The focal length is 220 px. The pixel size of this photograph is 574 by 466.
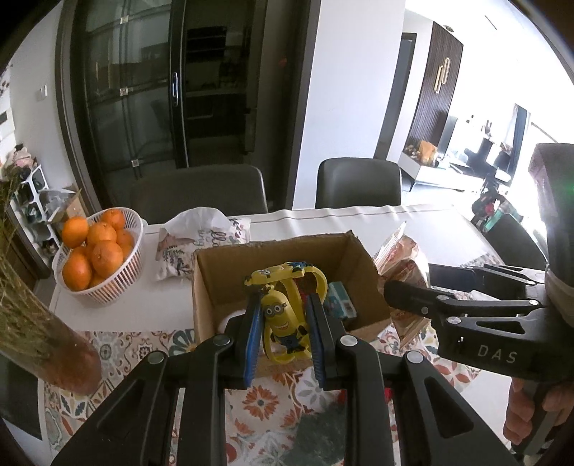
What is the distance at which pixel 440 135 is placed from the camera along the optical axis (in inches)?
89.29

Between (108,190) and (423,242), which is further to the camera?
(108,190)

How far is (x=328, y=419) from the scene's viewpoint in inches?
9.26

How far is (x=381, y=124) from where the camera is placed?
1.308 meters

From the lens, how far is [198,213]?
0.392 meters

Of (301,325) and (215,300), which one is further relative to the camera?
(215,300)

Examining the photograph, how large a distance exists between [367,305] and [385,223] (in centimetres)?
39.1

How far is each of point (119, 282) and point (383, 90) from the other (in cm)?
168.0

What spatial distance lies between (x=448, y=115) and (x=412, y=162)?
1051 mm

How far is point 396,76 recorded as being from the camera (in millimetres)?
2081

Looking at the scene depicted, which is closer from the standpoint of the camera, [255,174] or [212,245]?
[212,245]

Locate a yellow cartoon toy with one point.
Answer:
(283, 315)

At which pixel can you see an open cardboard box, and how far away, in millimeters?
[230,272], 315 millimeters

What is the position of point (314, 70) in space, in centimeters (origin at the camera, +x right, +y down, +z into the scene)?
(16.9, -99.1, 96.6)

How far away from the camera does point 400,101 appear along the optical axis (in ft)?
7.153

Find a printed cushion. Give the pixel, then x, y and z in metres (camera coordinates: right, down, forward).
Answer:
[201,240], at (-0.162, -0.006, 0.409)

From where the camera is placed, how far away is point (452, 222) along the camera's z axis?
0.689 meters

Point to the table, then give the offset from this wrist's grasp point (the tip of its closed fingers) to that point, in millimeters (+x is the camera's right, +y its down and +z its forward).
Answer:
(423,226), offset (469, -93, 504)

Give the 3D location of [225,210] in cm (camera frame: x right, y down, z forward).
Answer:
(-15.5, -8.7, 56.0)

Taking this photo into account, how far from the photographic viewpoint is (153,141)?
1.122 meters

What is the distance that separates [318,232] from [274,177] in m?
1.262

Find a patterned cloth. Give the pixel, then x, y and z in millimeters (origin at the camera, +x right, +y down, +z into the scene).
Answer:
(258, 402), at (-39, 241, 271)

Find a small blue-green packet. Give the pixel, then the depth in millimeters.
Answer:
(341, 305), 337 millimeters
